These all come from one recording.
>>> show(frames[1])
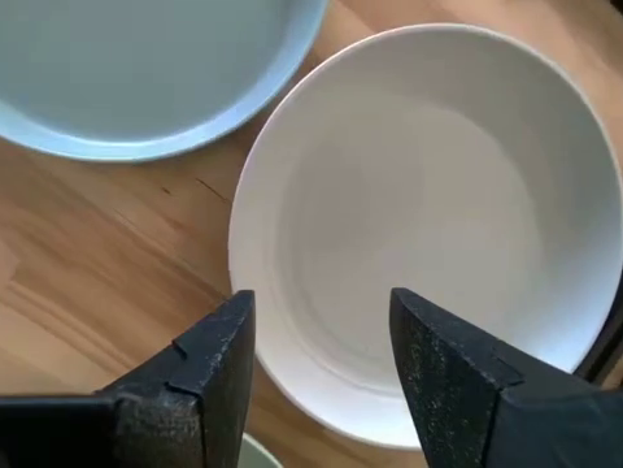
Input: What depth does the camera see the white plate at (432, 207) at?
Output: It's about 22.6 cm away.
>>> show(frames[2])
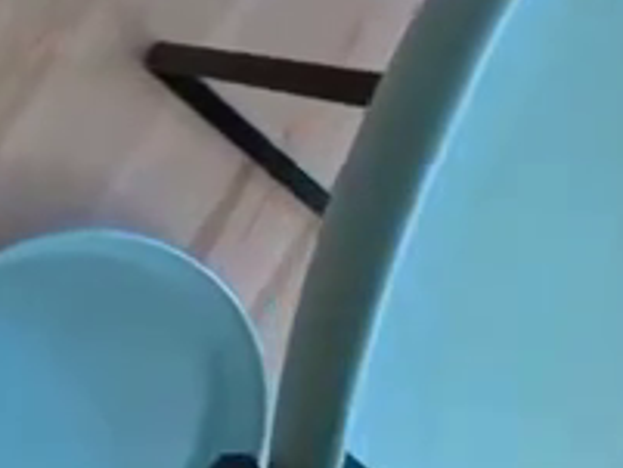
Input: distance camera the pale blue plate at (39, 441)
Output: Approximately 39.0 cm.
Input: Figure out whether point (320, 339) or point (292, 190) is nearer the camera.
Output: Point (320, 339), I think.
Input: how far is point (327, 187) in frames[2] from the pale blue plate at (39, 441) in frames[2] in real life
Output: About 16.4 cm, straight-line.
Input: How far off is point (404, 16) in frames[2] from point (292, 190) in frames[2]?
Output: About 8.8 cm.
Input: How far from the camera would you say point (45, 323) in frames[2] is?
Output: Roughly 37.9 cm from the viewpoint.
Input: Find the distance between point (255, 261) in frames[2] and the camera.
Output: Approximately 43.3 cm.
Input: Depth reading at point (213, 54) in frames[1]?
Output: Approximately 19.1 cm.
